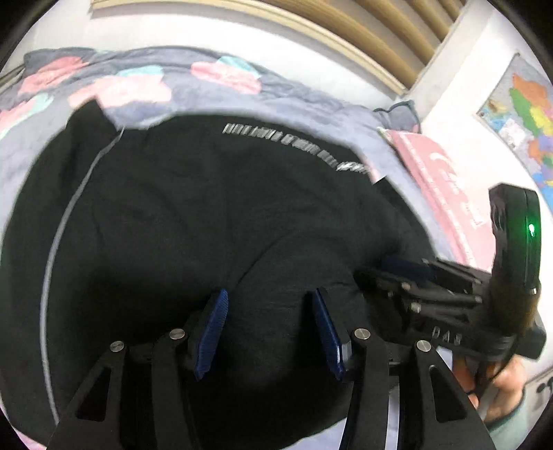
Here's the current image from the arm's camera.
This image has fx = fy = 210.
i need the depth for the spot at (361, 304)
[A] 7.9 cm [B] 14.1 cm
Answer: B
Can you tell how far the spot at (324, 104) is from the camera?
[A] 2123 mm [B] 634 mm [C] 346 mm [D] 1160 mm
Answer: B
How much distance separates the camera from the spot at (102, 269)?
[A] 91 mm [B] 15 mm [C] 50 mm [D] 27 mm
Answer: A
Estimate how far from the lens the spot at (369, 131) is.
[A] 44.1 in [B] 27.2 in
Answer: B
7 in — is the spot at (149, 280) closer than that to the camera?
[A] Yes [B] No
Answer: A
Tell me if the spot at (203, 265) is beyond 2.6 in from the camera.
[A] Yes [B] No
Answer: A
